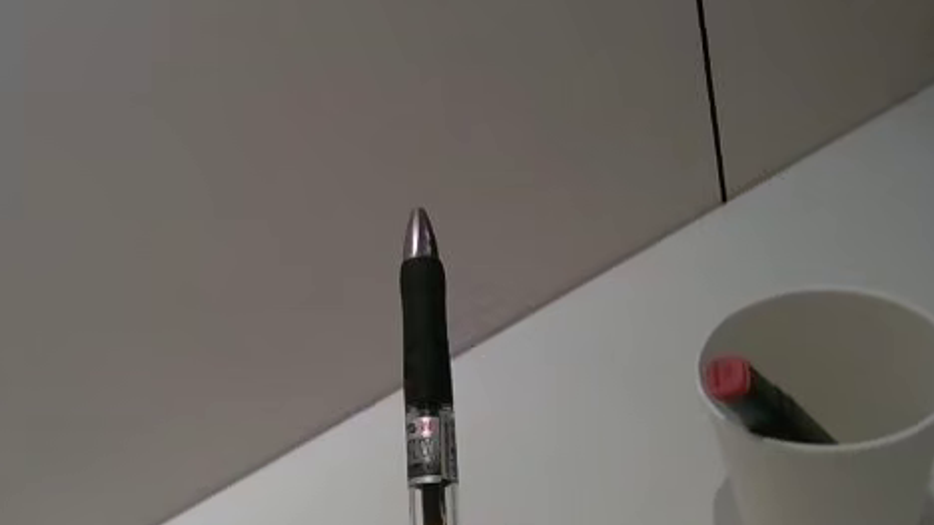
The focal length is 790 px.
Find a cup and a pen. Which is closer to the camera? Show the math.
Cup: pixel (871, 364), depth ≈ 30.8 cm
Pen: pixel (737, 386), depth ≈ 24.2 cm
Depths: 24.2 < 30.8
Closer to the camera: pen
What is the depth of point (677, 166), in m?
0.550
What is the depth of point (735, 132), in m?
0.555
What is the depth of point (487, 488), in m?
0.428
